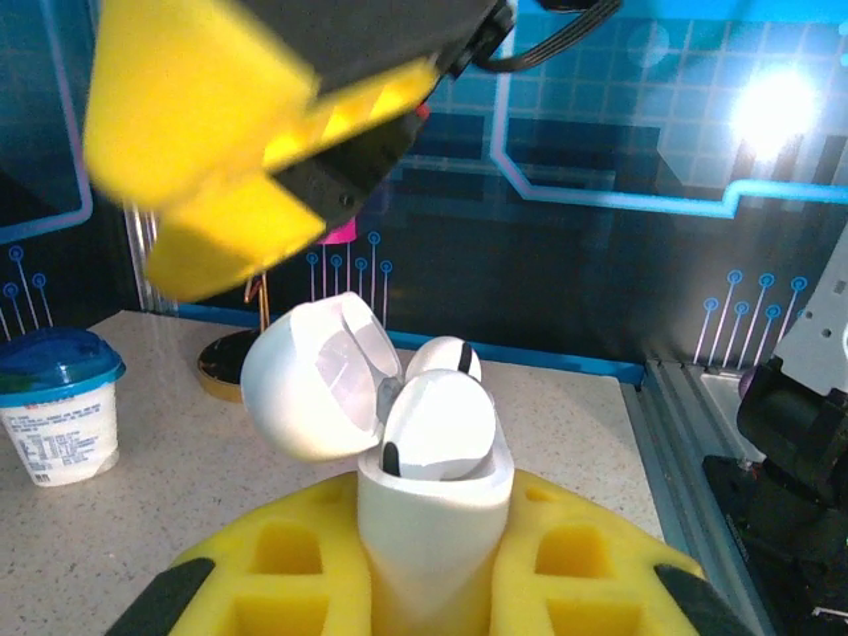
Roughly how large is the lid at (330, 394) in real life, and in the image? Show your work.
Actual size ≈ 2.1 cm
Opposite edges: (282, 317), (365, 449)
Size in the image = √((365 − 282)² + (449 − 317)²) = 156 px
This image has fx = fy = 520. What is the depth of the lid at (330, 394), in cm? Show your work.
Distance = focal length × actual size ÷ size in the image = 520 × 2.1 ÷ 156 = 7.0 cm
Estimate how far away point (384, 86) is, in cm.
9.2
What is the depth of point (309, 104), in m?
0.080
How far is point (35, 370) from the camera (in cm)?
39.0
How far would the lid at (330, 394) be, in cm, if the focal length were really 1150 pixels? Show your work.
Distance = focal length × actual size ÷ size in the image = 1150 × 2.1 ÷ 156 = 15.5 cm
